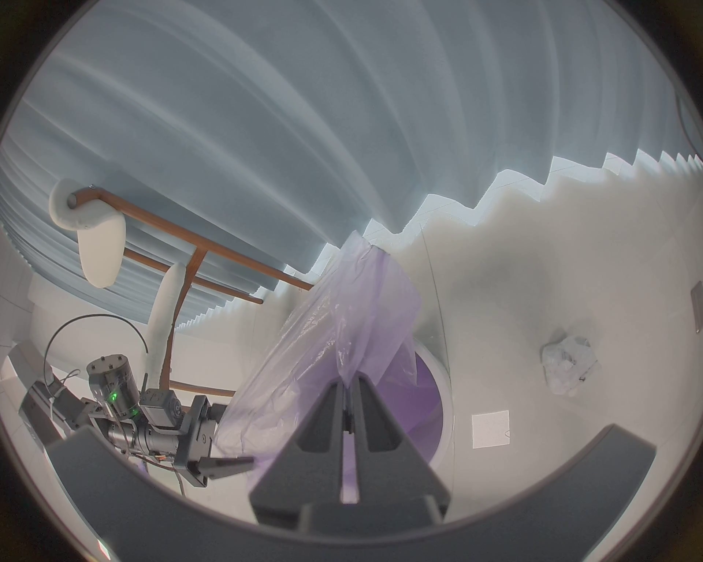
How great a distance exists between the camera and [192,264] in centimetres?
38.2

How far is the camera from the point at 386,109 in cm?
27.7

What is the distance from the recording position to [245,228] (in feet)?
1.57

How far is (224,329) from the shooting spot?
3.245ft

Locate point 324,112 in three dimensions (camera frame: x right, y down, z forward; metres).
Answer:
(-0.042, -0.264, 0.233)

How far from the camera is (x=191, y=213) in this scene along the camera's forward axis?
375 millimetres

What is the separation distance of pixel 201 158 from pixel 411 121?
18.46 inches

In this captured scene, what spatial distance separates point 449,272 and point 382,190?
0.25 meters

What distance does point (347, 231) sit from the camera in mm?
527

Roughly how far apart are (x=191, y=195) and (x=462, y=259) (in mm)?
679

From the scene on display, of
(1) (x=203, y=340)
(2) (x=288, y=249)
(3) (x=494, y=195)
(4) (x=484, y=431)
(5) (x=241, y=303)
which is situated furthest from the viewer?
(1) (x=203, y=340)

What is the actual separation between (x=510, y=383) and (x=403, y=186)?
1.588 feet

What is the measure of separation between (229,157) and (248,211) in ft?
0.67

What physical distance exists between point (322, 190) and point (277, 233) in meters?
0.21

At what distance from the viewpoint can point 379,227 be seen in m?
0.60

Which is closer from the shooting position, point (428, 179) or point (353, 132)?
point (353, 132)

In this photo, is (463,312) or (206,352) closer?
(463,312)

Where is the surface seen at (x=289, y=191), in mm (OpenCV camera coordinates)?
(-132, -195, 374)

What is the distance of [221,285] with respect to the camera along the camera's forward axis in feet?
2.40

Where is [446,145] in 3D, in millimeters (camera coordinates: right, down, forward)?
(186, -265, 294)

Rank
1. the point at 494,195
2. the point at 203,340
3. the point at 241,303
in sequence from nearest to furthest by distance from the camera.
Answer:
the point at 494,195, the point at 241,303, the point at 203,340

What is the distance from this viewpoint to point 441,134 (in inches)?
10.89

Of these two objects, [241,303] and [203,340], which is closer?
[241,303]
